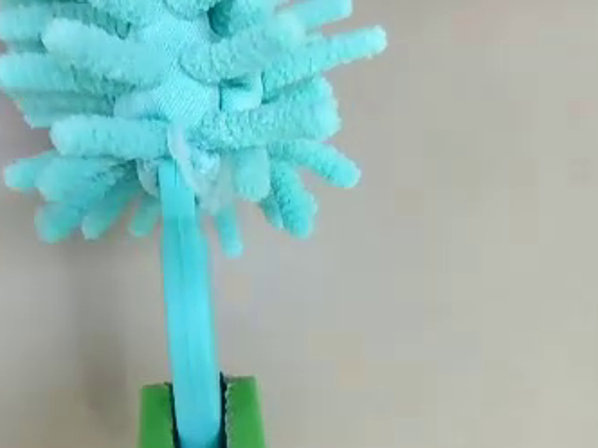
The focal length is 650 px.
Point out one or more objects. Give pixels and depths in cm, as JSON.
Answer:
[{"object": "teal duster", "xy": [157, 11], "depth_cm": 11.1}]

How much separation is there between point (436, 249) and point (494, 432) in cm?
9.7

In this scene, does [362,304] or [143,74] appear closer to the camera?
[143,74]

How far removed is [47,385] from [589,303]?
0.878ft

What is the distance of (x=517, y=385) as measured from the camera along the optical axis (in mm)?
304

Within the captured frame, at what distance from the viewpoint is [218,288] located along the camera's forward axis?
246mm

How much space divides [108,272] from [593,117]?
258 millimetres

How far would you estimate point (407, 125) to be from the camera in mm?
279

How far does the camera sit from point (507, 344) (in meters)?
0.301

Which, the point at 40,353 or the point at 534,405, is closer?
the point at 40,353

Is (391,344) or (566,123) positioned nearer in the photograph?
(391,344)

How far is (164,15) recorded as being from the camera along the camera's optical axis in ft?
0.370

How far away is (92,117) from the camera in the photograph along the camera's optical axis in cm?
11.0

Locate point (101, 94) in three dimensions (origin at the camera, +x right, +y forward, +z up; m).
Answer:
(-0.036, 0.115, 0.024)

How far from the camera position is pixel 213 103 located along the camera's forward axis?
119 millimetres

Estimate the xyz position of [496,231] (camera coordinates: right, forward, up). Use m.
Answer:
(0.093, 0.297, -0.003)

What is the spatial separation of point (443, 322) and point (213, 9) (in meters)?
0.205

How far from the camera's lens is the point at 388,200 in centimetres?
27.5
